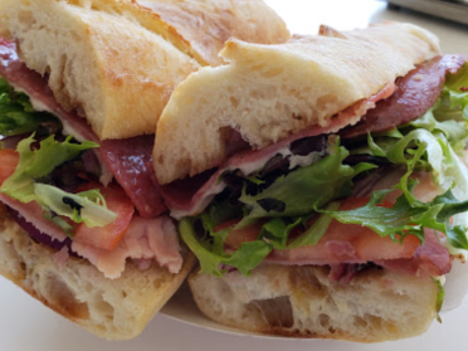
A straight line from the paper liner under sandwich near column 453, row 278 to the tomato slice near column 113, row 228 would be 0.119 metres long.
The direct distance between the point at column 399, row 126 and the ham slice near column 254, row 161 works out to 0.059 metres.
The photo places the sandwich near column 91, row 137 at a depth of 0.291 metres.
In camera coordinates, the ham slice near column 254, row 161 has a depth of 0.276 metres.
The 3D distance between the frilly lettuce near column 49, row 193 and the sandwich near column 91, row 137 comes to 0.026 metres.
The paper liner under sandwich near column 453, row 278 lies at roughly 0.283 metres from the camera.
Along the camera's viewing axis, the frilly lettuce near column 49, row 193 is 0.279 metres out.
